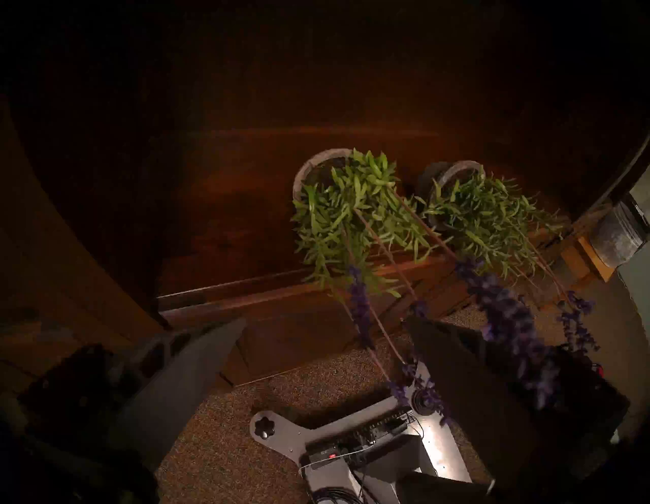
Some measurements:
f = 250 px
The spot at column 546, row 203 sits 0.490 m from the camera.
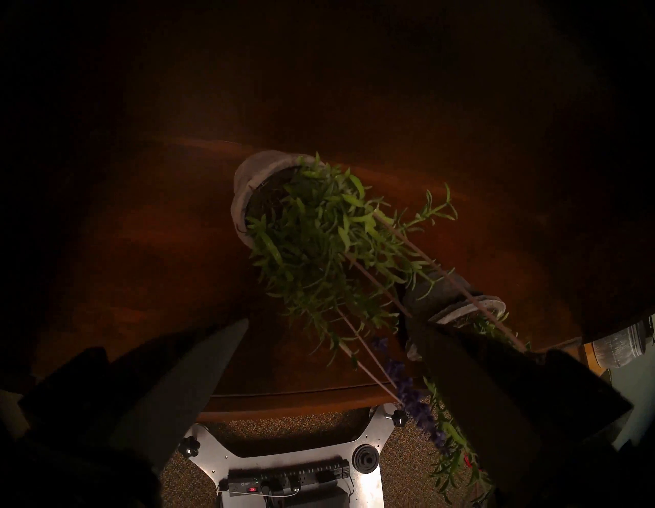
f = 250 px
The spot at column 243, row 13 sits 0.179 m from the camera.
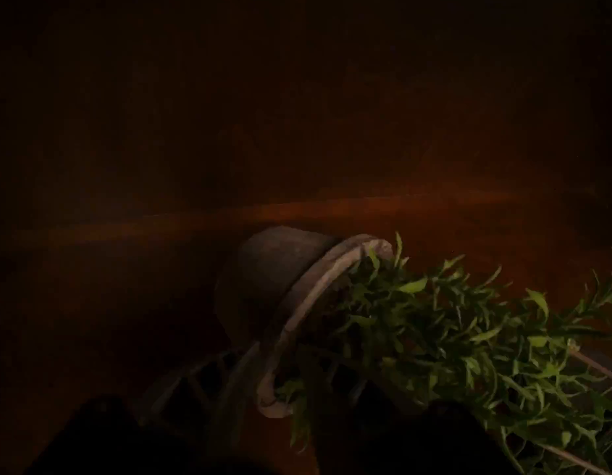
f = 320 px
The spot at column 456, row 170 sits 0.320 m from the camera.
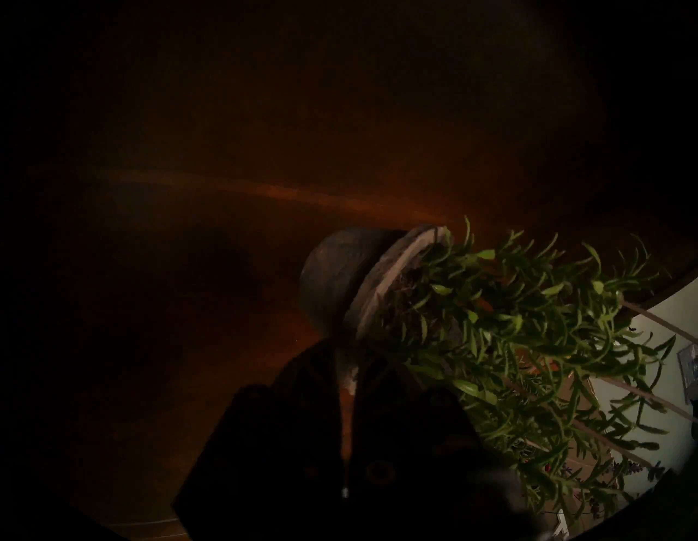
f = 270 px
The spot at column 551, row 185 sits 0.480 m from the camera.
